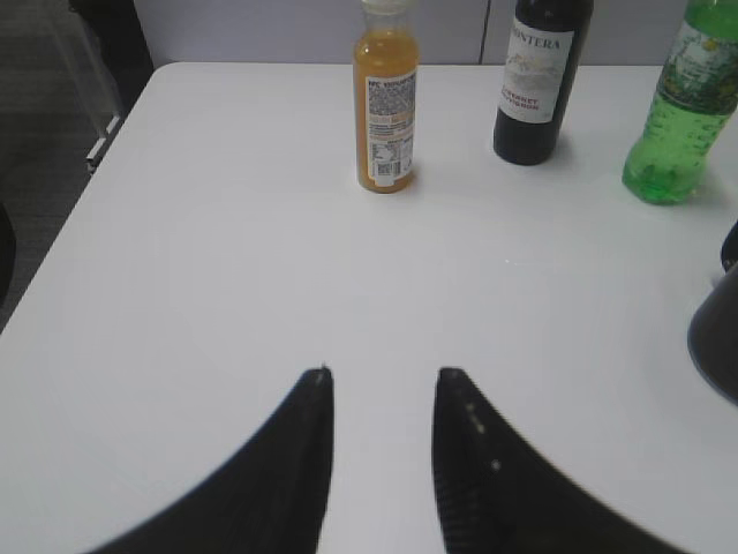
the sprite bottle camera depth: 16 inches
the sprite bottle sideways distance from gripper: Right: 9 inches
